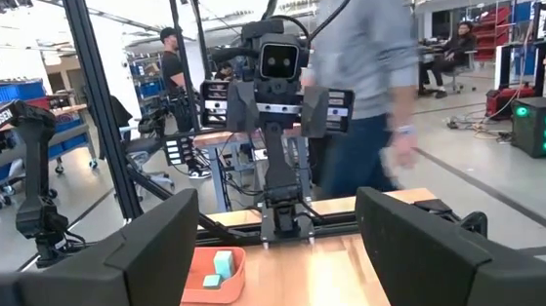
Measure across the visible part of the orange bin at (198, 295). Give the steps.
Physical size ≈ 10.6 cm
Opposite edges: (212, 303), (214, 248)
Size in pixels = √((214 - 212)² + (303 - 248)²) = 55 px
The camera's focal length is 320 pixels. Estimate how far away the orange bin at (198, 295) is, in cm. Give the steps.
Distance from the camera = focal length · physical size / size in pixels = 320 · 10.6 / 55 = 61.7 cm
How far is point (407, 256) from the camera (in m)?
0.078
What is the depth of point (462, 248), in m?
0.064
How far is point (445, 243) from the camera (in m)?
0.067
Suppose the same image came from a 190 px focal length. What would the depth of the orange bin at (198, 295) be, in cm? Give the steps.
Distance from the camera = focal length · physical size / size in pixels = 190 · 10.6 / 55 = 36.6 cm
